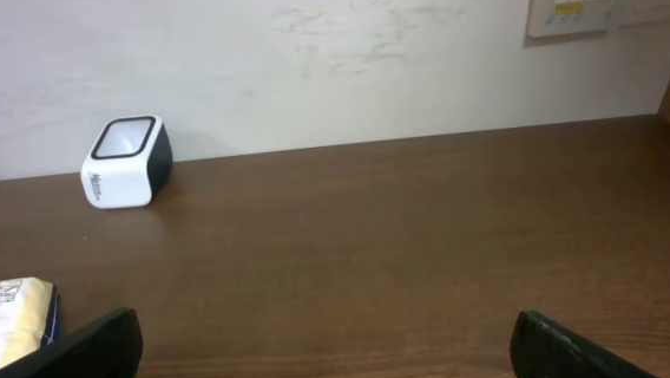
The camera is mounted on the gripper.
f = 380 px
camera range to pixel <104, 88> (metres):
0.566
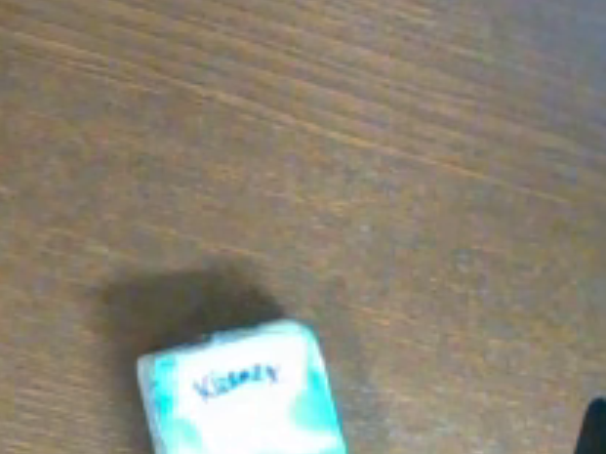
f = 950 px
camera range to pixel <399, 320> (metres):
0.336
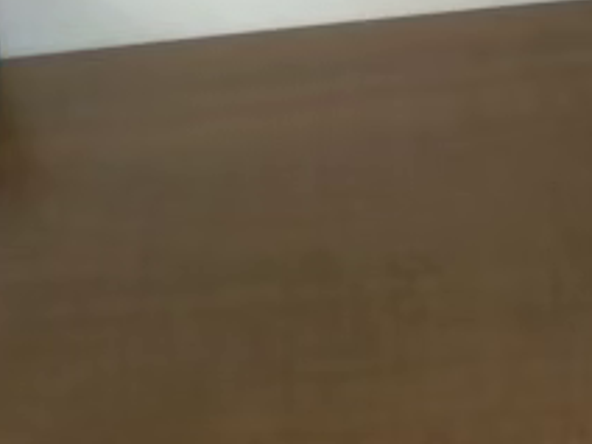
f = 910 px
camera range to pixel <414, 43> (metres):
0.582
